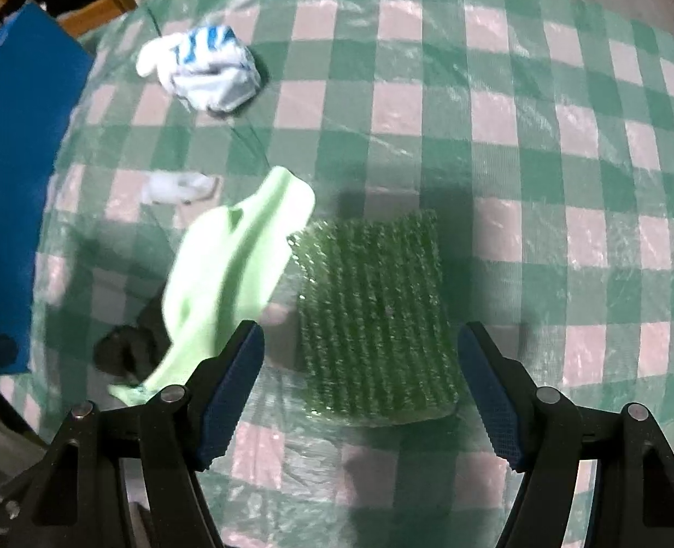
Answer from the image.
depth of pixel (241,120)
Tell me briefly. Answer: 19.3 cm or so.
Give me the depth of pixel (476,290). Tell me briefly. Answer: 16.8 cm or so.
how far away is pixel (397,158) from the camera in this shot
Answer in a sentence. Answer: It's 18.0 cm away.
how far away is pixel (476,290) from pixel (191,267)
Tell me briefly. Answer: About 14.8 cm apart.
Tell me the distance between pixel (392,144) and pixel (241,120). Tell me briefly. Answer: 9.7 cm
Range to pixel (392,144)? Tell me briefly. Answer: 18.1 cm from the camera.
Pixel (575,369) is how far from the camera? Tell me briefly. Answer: Estimated at 15.2 cm.
